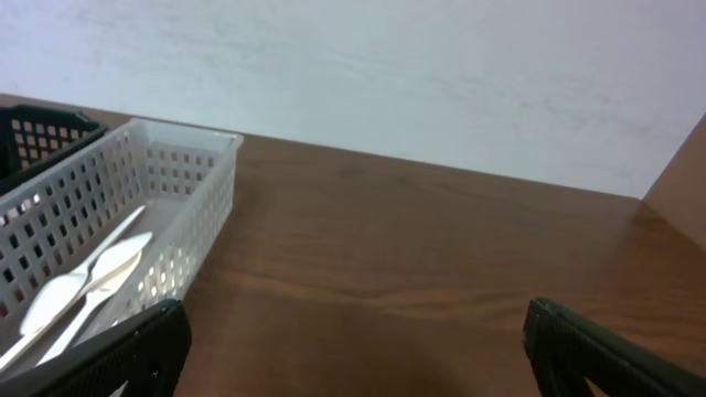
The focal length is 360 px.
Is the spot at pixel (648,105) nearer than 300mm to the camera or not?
No
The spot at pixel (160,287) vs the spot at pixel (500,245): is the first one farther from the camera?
No
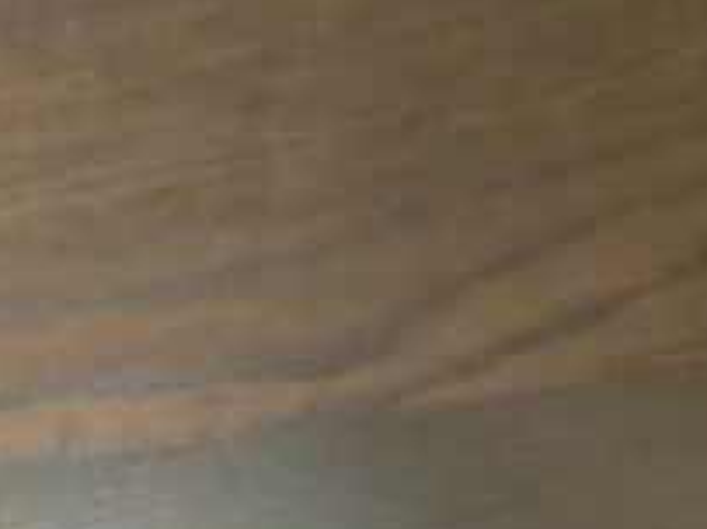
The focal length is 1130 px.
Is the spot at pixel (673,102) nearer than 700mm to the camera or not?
Yes
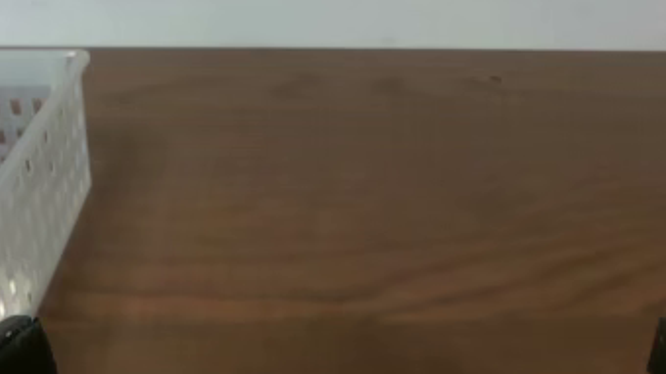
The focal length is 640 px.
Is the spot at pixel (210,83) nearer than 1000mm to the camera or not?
Yes
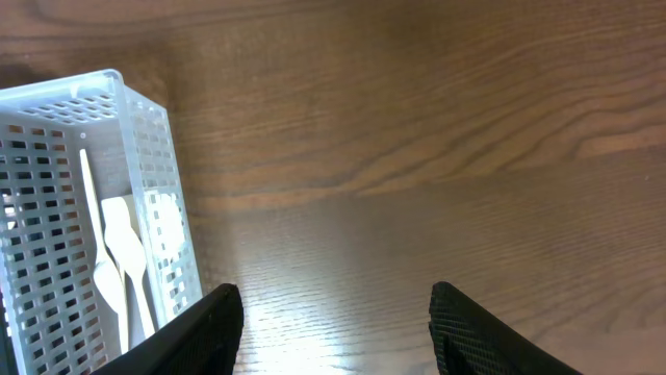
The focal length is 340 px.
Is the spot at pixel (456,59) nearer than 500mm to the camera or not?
Yes
